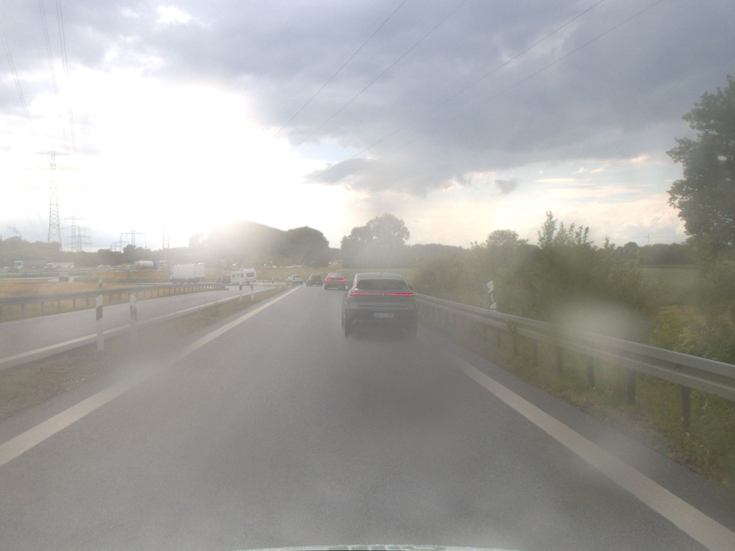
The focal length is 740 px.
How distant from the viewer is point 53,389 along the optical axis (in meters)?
9.98

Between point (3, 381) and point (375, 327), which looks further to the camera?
point (375, 327)

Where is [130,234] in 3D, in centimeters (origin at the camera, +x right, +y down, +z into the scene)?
(-484, -80, 1504)

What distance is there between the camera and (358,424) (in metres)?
7.61

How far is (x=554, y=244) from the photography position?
22.2m

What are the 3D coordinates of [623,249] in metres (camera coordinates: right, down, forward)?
(5.95, -0.58, 17.43)

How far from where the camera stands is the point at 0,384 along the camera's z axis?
9.87m

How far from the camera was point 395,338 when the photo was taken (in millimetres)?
16883

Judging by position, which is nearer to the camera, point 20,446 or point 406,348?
point 20,446

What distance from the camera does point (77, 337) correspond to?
14502mm

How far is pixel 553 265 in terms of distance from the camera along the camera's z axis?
72.6 feet

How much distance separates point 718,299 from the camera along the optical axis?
10883 mm

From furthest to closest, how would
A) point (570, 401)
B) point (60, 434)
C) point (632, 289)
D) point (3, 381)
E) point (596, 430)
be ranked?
point (632, 289) > point (3, 381) > point (570, 401) > point (596, 430) > point (60, 434)

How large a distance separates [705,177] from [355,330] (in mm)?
72804

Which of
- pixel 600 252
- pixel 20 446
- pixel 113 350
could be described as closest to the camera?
pixel 20 446

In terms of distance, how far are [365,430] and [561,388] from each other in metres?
3.95

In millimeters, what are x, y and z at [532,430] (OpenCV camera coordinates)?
(1617, 1450, 7319)

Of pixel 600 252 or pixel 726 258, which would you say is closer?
pixel 726 258

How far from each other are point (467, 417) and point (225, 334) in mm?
11584

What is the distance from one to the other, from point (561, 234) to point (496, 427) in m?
12.3

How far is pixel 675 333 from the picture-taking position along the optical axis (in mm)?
12774

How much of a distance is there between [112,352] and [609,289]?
34.8 feet

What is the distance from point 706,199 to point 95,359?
244ft
